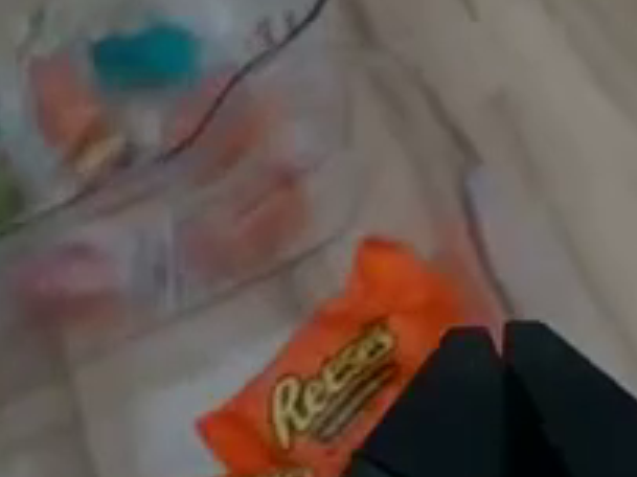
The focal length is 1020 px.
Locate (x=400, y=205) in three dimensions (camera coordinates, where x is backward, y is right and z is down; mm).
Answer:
(-349, 28, -11)

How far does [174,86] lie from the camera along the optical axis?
39.8cm

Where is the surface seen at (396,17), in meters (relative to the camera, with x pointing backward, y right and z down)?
(-0.391, 0.031, -0.086)

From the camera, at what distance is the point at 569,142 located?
13.62 inches

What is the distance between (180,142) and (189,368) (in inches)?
3.59

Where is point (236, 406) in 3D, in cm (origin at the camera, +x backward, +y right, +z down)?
(-30.2, -2.3, 4.9)

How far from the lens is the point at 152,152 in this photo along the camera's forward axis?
0.384 meters

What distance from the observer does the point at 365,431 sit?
28.9 cm

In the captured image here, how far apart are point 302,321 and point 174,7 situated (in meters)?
0.159

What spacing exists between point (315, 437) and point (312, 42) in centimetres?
16.8

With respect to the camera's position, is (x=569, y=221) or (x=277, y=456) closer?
(x=277, y=456)

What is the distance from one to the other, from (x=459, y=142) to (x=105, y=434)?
0.153 m

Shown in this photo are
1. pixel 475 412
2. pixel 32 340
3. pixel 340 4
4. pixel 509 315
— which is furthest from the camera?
pixel 340 4

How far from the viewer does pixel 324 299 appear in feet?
1.106

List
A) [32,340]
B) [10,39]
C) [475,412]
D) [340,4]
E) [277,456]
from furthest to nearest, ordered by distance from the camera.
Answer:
1. [10,39]
2. [340,4]
3. [32,340]
4. [277,456]
5. [475,412]

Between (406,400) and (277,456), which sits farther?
(277,456)

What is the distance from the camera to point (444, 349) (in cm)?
9.9

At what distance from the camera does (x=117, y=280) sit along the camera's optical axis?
1.179 ft

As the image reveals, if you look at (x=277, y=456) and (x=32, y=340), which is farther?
(x=32, y=340)

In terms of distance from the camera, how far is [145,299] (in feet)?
1.158

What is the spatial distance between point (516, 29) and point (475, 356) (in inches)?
11.81

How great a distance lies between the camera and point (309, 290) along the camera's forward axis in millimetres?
340

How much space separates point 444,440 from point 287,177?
0.952 feet
